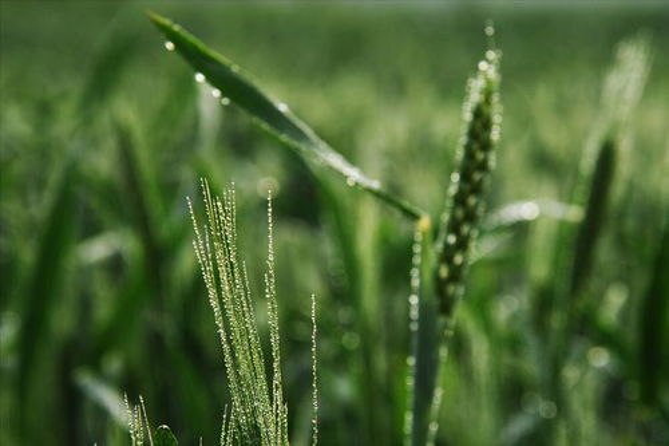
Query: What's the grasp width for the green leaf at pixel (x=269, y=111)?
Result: 1.1 cm
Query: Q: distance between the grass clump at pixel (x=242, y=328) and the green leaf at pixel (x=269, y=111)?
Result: 14.1 cm
